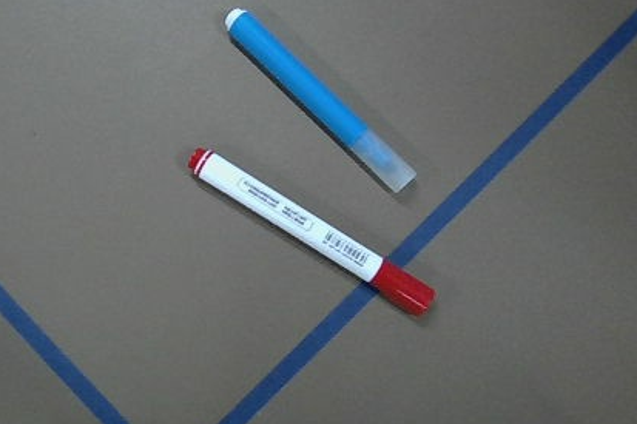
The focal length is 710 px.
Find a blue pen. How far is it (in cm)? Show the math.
Location: (252, 36)
Edges: (229, 14), (406, 184)
Apparent size = √((406 - 229)² + (184 - 14)²) = 245 px
Real size ≈ 13.2 cm
Depth = focal length × real size / apparent size = 710 × 13.2 / 245 = 38.3 cm
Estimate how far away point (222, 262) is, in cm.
37.9
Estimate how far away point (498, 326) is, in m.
0.37
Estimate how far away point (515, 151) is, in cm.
38.1
